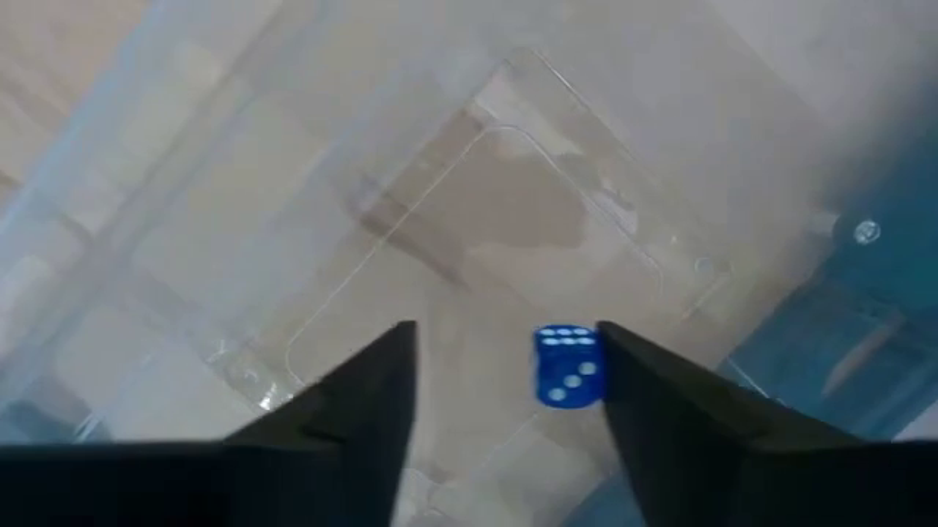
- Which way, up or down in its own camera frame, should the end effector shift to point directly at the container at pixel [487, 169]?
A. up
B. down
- A
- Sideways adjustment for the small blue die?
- right: 0.4 in
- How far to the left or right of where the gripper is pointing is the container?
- left: 0.1 in
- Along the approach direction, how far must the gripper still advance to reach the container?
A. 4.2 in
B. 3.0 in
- A
